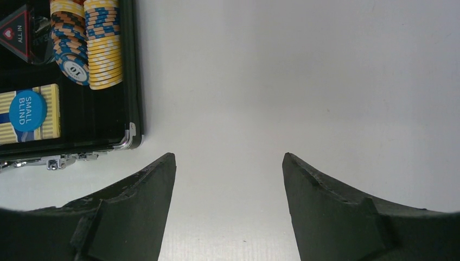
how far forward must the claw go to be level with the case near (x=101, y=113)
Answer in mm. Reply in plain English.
The forward distance from the fingertips along the approach axis to the case near (x=101, y=113) is 104 mm.
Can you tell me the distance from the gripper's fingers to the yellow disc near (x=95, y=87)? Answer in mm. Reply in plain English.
The distance from the fingertips to the yellow disc near (x=95, y=87) is 191 mm.
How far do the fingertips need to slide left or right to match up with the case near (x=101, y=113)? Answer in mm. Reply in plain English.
Measured sideways from the fingers, the position of the case near (x=101, y=113) is 150 mm left.
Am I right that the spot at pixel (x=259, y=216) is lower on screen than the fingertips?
Yes.
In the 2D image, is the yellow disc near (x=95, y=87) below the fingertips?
No.
